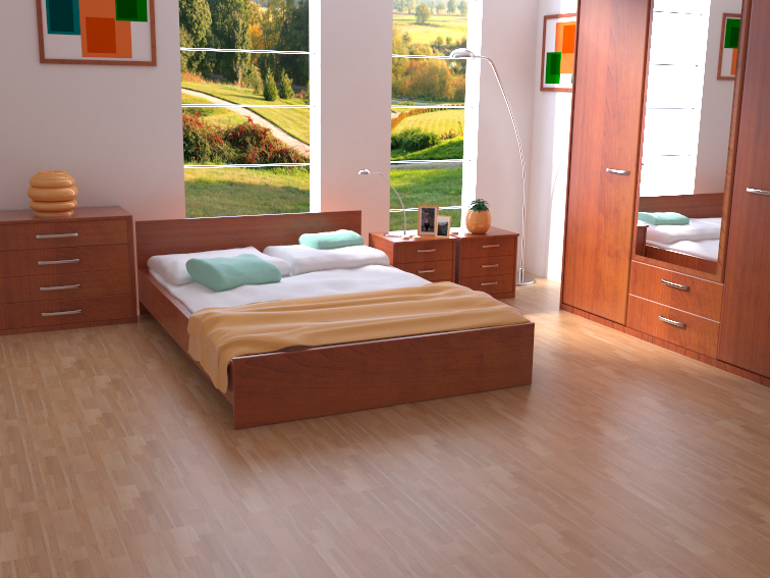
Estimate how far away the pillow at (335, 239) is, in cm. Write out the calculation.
Opposite edges: (299, 243), (361, 236)
Real span ≈ 38.4 cm
Apparent span = √((361 − 299)² + (243 − 236)²) = 62 px
Focal length ≈ 900 px
Distance from the camera = focal length × real span ÷ apparent span = 900 × 38.4 ÷ 62 = 557.4 cm
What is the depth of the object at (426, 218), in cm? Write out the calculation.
Opposite edges: (428, 205), (427, 236)
Real span ≈ 19.5 cm
Apparent span = √((428 − 427)² + (236 − 205)²) = 31 px
Distance from the camera = focal length × real span ÷ apparent span = 900 × 19.5 ÷ 31 = 566.1 cm
